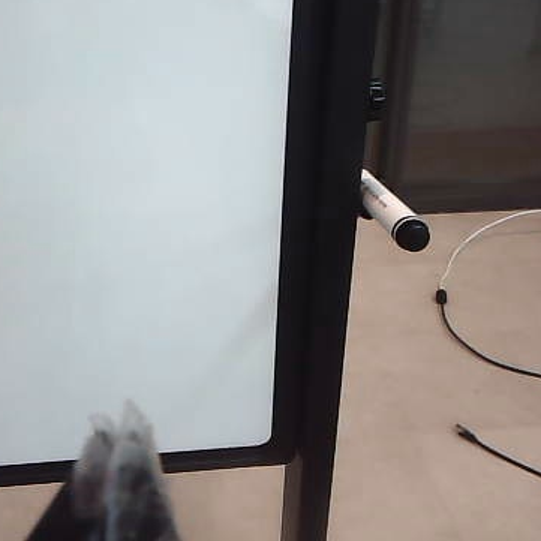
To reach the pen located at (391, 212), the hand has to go right.
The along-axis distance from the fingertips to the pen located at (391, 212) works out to 20 centimeters.
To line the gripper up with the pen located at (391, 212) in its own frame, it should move 10 centimeters right and 9 centimeters down.
